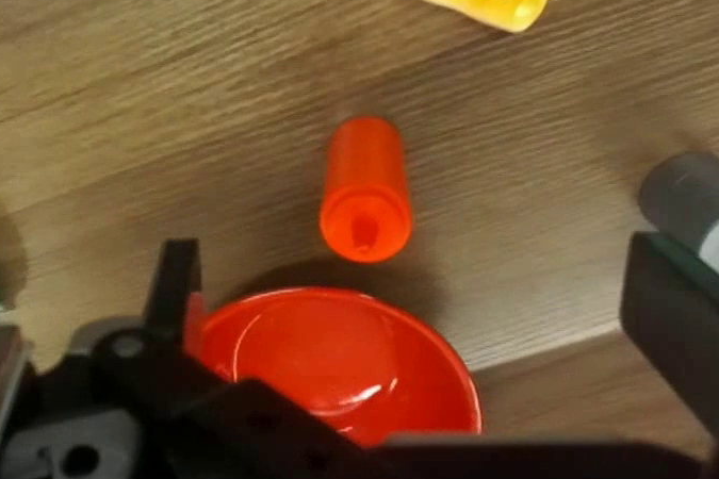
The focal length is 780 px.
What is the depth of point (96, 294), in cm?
42.1
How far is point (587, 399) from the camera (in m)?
0.43
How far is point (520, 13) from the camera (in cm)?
32.9
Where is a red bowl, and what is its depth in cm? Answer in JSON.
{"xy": [354, 359], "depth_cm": 42.6}
